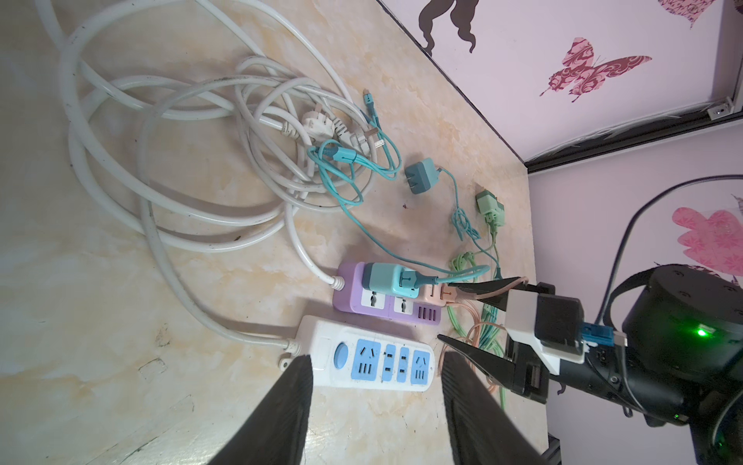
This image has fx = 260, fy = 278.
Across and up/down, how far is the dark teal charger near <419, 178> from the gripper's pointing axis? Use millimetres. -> 69 to the right and 30 down
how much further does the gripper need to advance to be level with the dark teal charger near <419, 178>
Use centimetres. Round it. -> 31
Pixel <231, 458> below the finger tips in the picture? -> yes
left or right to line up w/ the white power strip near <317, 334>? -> left
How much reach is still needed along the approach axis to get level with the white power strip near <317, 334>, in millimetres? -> 102
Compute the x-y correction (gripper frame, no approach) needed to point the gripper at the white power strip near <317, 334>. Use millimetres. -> 49 to the left and 99 down
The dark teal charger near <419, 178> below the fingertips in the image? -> no
